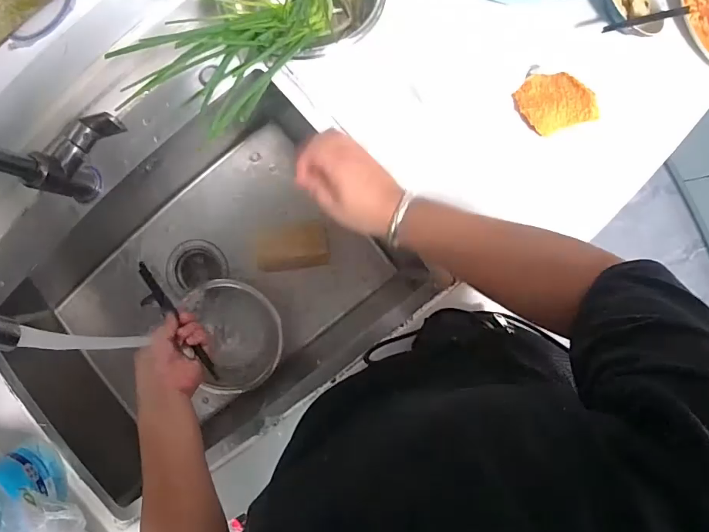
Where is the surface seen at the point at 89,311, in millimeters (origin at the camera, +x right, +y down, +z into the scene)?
(-481, 79, 771)

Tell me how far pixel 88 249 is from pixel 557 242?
747mm

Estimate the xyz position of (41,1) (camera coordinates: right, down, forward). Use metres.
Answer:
(-0.329, -0.308, 0.383)

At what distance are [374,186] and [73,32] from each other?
15.59 inches

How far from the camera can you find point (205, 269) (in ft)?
2.730

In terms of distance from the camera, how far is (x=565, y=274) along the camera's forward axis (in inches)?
14.86

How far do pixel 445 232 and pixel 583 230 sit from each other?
0.278m

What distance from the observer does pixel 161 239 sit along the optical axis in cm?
77.1

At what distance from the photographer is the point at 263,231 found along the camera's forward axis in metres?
0.785

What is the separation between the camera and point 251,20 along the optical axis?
476mm

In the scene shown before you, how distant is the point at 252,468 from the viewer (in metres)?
0.563

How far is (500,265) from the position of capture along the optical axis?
0.421 meters

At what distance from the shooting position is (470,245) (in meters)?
0.441

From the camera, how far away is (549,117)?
0.579m

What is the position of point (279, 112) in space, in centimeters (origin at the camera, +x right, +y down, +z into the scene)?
(-11.9, -25.9, 76.5)
